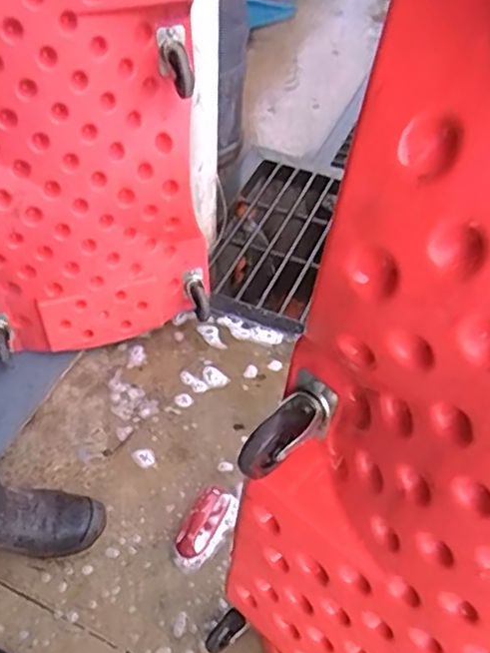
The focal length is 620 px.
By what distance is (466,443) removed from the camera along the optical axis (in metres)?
0.403

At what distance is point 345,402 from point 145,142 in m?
0.728

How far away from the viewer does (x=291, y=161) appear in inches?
71.89

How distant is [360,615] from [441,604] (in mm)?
119

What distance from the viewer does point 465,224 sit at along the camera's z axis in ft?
1.135

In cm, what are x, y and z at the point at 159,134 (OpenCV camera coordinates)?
(-14.9, -31.3, 111.8)

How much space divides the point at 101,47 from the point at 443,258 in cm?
80.7

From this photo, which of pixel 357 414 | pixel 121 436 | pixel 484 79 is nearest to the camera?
pixel 484 79

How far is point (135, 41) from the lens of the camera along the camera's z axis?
1031mm

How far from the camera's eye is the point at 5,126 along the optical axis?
1.006 meters

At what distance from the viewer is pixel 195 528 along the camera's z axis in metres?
0.968

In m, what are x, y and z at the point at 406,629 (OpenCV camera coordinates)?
(0.145, 0.275, 0.531)

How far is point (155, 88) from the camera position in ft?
3.579

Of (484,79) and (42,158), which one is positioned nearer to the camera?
(484,79)

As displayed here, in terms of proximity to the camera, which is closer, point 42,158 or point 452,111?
point 452,111

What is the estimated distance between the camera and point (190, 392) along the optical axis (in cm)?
122.7

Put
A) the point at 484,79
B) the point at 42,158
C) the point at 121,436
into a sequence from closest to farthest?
the point at 484,79 < the point at 42,158 < the point at 121,436

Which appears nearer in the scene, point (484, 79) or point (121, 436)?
point (484, 79)

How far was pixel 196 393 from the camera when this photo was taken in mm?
1225

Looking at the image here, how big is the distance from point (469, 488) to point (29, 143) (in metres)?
0.875

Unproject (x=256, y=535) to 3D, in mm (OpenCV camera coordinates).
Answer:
(12, 228, 643)

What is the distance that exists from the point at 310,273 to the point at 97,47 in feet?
2.618

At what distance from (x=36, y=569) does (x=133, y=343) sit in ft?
1.665
